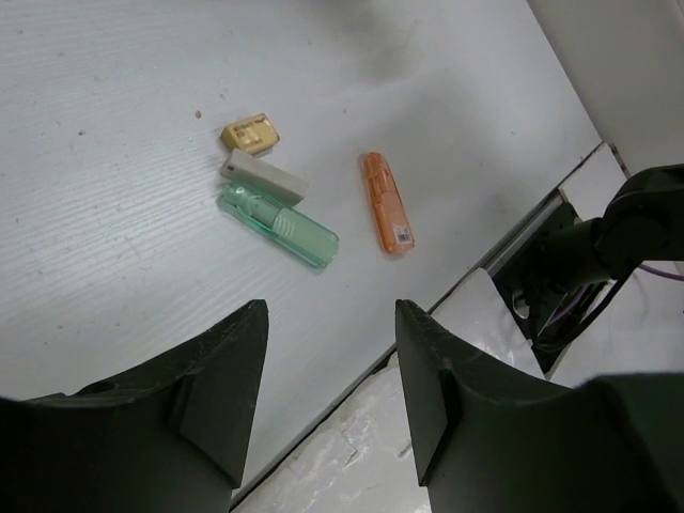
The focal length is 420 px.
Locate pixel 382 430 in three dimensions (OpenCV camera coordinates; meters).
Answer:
(0.026, 0.116, 0.288)

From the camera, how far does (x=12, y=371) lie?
19.0 centimetres

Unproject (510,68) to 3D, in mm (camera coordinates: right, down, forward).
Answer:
(209, -245, 524)

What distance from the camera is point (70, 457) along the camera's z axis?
5.0 centimetres

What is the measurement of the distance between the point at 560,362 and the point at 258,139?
0.363 meters

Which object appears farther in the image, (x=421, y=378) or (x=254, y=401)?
(x=254, y=401)

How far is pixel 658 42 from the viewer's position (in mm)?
543

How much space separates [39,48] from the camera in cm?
23.1

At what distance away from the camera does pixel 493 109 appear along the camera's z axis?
1.563 feet

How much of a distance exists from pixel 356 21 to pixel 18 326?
357 millimetres

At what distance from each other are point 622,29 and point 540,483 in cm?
71.0

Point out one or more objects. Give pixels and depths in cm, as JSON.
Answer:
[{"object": "green tube", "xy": [280, 224], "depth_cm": 27.3}]

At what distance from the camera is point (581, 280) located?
408 mm

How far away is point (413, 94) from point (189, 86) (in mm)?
216

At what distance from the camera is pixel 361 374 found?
0.294 m

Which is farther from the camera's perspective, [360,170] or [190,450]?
[360,170]

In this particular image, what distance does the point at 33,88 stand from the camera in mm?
225

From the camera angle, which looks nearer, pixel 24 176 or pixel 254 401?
pixel 254 401
